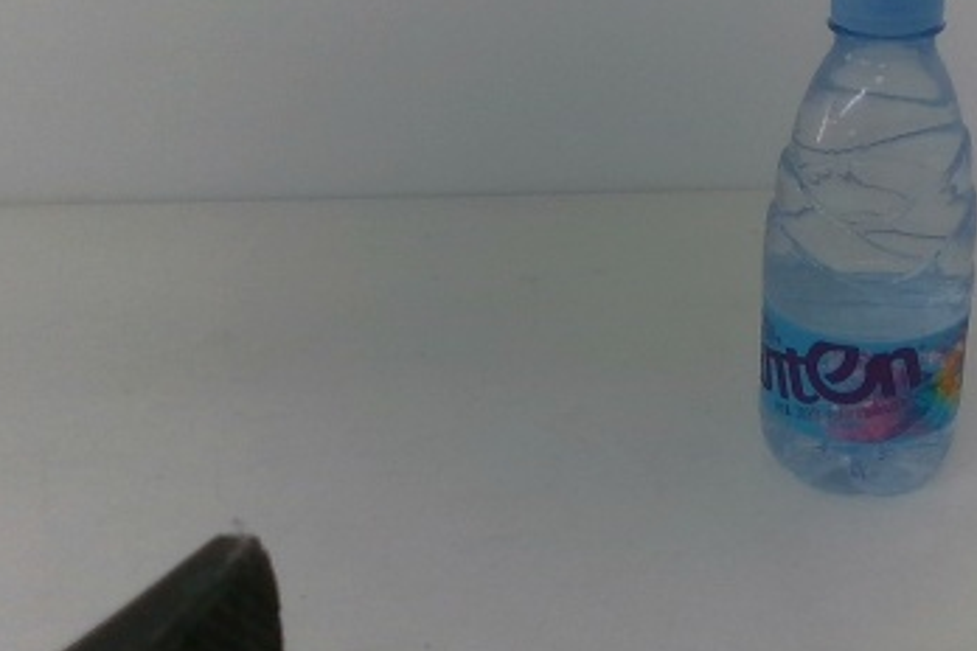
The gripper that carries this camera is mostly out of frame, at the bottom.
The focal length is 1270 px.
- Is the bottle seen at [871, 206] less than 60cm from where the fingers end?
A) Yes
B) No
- A
